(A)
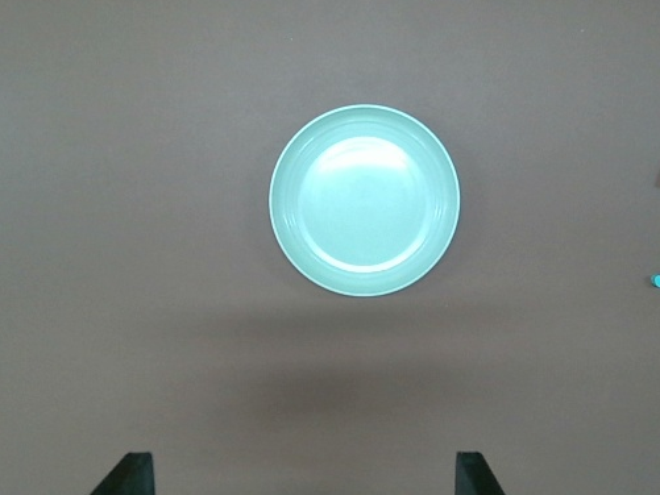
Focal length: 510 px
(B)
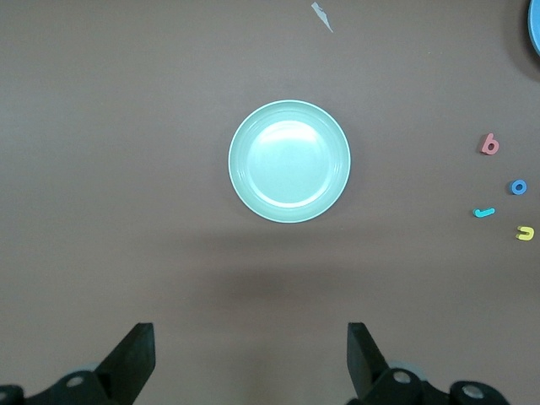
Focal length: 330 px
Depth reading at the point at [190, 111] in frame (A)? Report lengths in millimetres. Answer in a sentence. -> I'd estimate 553 millimeters.
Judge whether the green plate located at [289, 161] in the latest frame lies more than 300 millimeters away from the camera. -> Yes
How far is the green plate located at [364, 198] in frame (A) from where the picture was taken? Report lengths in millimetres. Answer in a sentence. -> The camera is 552 millimeters from the green plate located at [364, 198] in frame (A).
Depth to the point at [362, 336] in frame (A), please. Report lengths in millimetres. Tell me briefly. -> Maybe 570 millimeters.
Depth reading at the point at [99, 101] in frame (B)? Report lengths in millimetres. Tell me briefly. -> Looks like 544 millimeters.
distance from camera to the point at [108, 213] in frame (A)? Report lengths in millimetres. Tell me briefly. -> About 566 millimeters.
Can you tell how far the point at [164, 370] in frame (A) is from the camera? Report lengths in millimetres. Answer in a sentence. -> It's roughly 582 millimeters from the lens.
